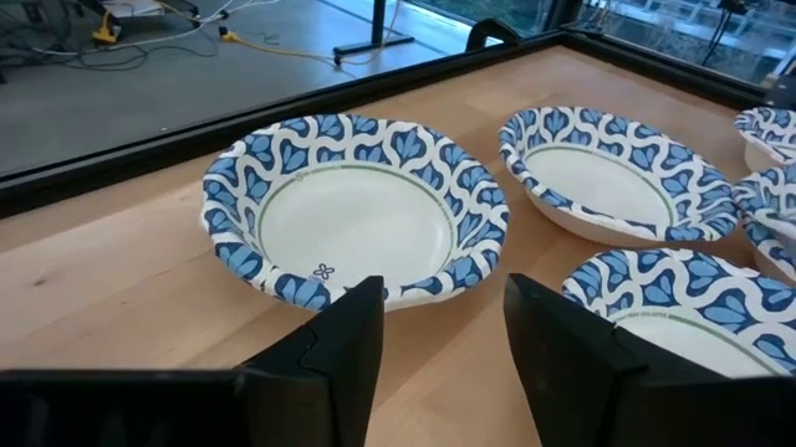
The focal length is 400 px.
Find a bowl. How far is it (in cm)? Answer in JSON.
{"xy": [350, 198], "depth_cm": 28.6}
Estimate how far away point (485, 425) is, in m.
0.186
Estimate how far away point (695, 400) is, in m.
0.046
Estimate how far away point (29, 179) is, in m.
0.245
